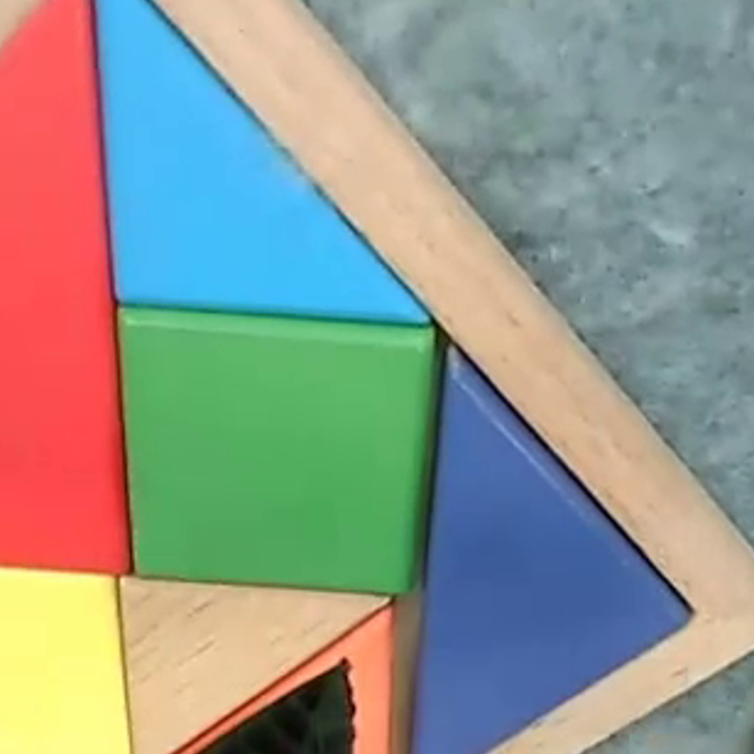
**Question:** Is the 7 cm opening of the gripper too small for the green square? True or false?
**Answer:** false

**Question:** To get the light blue triangle at 221,226 to the horizontal middle of the wrist-camera image, which way does it need to be moved sideways?
**Answer:** right

**Question:** In the photo, compared with the light blue triangle at 221,226, is the tan triangle at 209,647 down or up?
**Answer:** down

**Question:** On screen, must the light blue triangle at 221,226 move down or up to reach the green square?
**Answer:** down

